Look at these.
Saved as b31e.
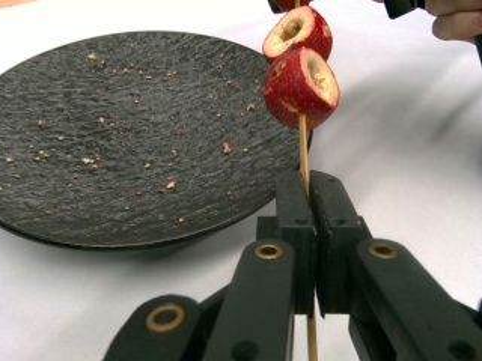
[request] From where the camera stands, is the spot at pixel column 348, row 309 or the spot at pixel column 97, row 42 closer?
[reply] I'd say the spot at pixel column 348, row 309.
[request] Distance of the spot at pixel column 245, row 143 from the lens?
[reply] About 212 mm from the camera.
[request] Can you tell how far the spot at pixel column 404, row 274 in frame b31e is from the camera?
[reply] Roughly 60 mm.
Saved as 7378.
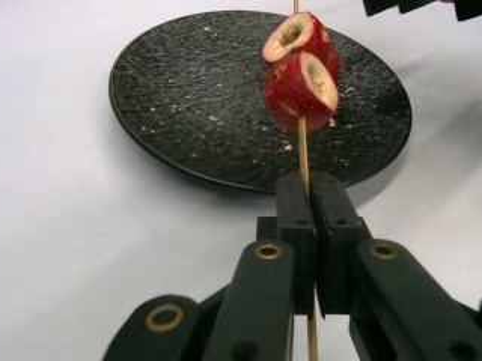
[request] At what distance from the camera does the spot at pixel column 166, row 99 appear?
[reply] 220 mm, roughly.
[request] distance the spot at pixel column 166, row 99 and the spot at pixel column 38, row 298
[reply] Best guess: 132 mm.
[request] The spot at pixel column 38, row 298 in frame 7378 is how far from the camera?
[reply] 151 mm.
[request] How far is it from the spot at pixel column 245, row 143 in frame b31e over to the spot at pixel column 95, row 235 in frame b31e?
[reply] Around 102 mm, point to point.
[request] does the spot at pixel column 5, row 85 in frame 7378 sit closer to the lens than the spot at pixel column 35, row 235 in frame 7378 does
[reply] no
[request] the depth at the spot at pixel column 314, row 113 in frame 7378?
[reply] Approximately 106 mm.
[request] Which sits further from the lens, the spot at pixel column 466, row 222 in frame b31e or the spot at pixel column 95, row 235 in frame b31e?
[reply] The spot at pixel column 466, row 222 in frame b31e is deeper.
